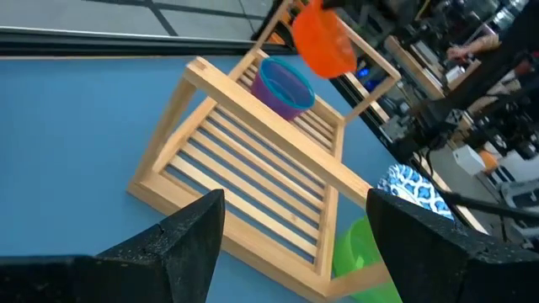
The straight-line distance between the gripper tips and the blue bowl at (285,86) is 41.3 cm.
